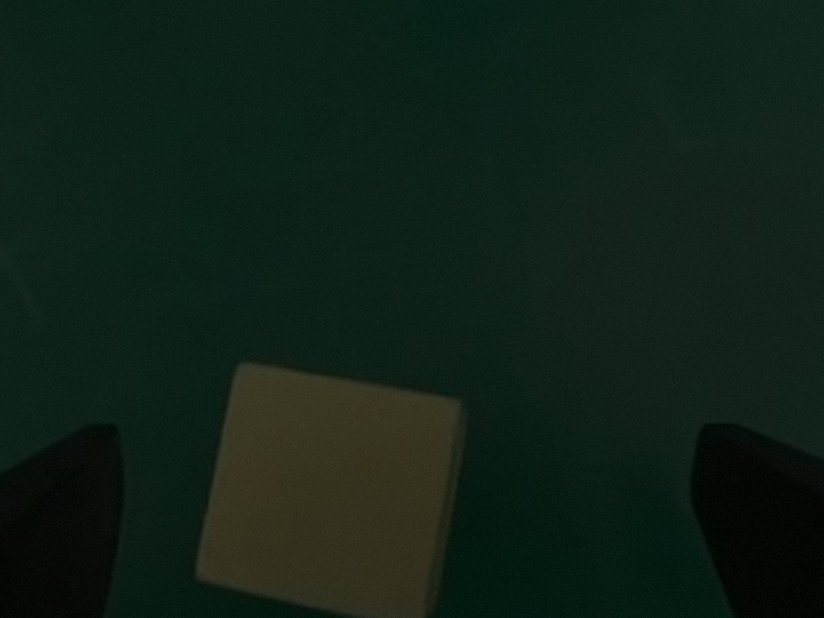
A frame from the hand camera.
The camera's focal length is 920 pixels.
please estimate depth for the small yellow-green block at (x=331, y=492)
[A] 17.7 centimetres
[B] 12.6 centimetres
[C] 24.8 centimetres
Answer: B
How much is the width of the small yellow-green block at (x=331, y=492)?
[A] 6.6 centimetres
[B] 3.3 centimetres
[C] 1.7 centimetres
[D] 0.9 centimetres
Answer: B
